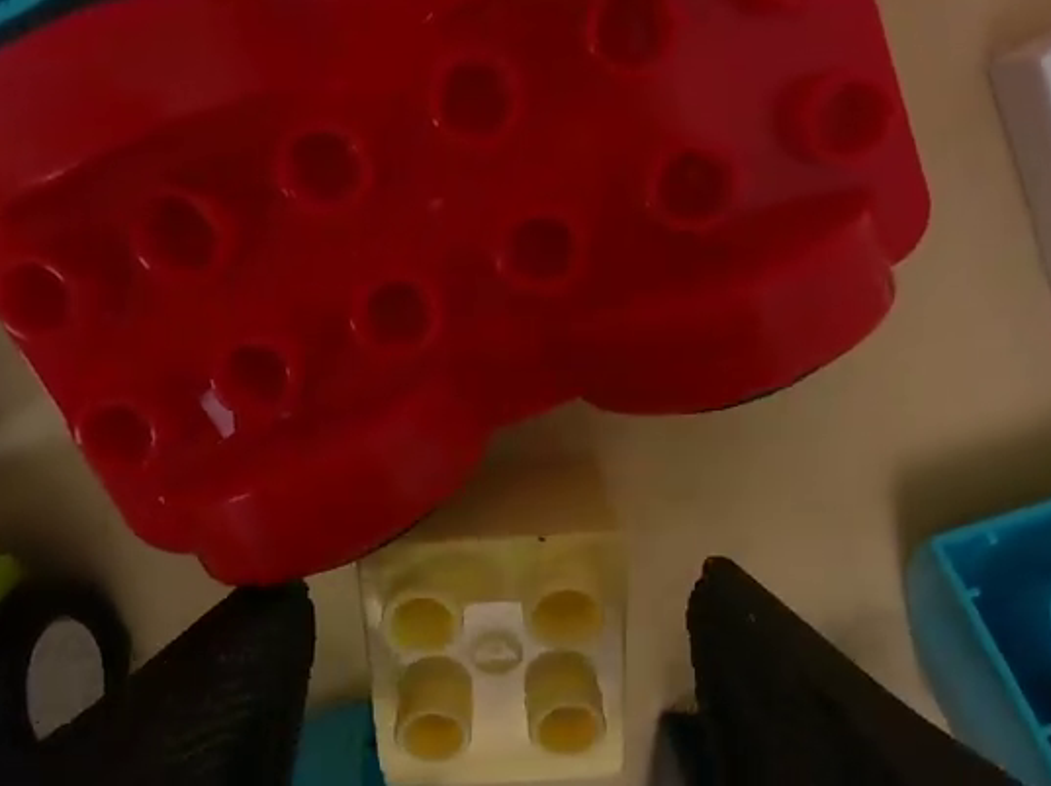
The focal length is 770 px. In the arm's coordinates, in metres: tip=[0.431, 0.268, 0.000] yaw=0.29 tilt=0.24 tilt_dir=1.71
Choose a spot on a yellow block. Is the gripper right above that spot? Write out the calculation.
Yellow block: pixel (492, 583)
Spot straight below the gripper: (498, 601)
Error right in the image ~ -0.001 m
Error up in the image ~ 0.004 m
Image right, in the arm's axes = (cos(yaw), sin(yaw)) = (cos(0.29), sin(0.29)) = (0.958, 0.286)
Image up, in the arm's axes = (-sin(yaw), cos(yaw)) = (-0.286, 0.958)
Move = error right * image right + error up * image up = -0.001 * (0.958, 0.286) + 0.004 * (-0.286, 0.958) = (-0.002, 0.004) m
Goal = tip + move = (0.431, 0.268) + (-0.002, 0.004) = (0.429, 0.272) m
Length of the move = sqrt((-0.002)**2 + 0.004**2) = 0.004 m
Lined up (within 0.02 m)? 0.004 < 0.02, so yes
